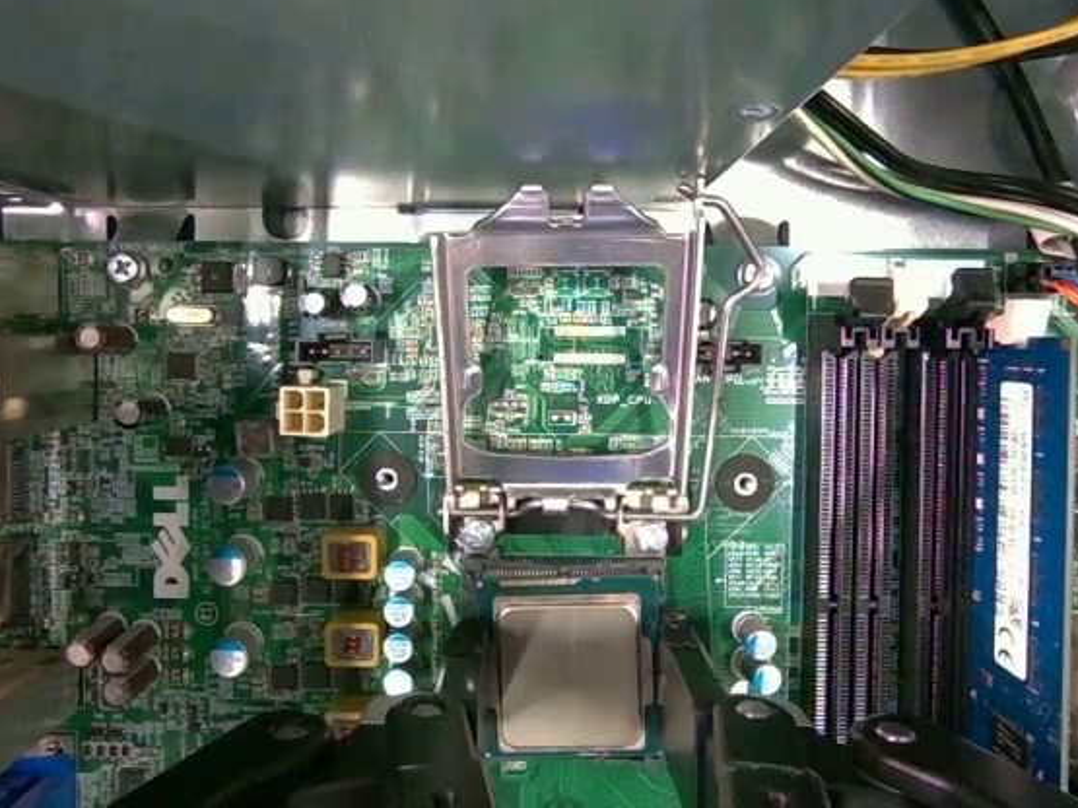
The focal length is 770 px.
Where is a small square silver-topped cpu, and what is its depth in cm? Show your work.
Position in the image: (572, 647)
Edges: (569, 597), (572, 748)
Apparent size = sqrt((572 - 569)^2 + (748 - 597)^2) = 151 px
Real size ≈ 3.2 cm
Depth = focal length * real size / apparent size = 770 * 3.2 / 151 = 16.3 cm
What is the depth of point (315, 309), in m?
0.151
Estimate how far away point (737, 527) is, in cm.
16.2
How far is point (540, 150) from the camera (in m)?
0.114
